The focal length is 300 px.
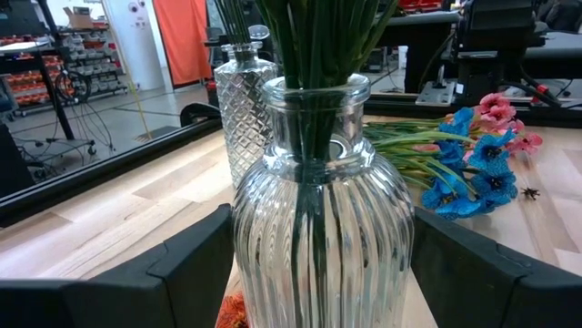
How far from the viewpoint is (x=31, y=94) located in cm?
377.3

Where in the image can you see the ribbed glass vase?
[320, 227]

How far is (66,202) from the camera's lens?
0.29 m

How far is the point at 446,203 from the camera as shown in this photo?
0.727 feet

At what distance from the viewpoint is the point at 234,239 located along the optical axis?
9.6 cm

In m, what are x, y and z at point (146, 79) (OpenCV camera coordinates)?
(-2.662, -1.572, 5.308)

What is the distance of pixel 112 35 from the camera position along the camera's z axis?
496.1 cm

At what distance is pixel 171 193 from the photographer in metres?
0.29

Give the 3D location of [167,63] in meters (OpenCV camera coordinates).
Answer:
(-2.243, -1.837, 5.219)

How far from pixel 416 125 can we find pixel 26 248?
1.343 ft

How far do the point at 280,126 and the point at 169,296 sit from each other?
0.05 m

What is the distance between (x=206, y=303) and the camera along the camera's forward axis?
79 millimetres

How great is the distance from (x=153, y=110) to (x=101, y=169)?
4.31 metres

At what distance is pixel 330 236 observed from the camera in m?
0.08

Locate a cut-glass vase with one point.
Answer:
(243, 108)

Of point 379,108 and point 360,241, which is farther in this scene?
point 379,108

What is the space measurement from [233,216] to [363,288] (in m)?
0.05

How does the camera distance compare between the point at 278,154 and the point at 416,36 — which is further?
the point at 416,36

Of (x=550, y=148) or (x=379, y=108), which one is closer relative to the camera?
(x=550, y=148)
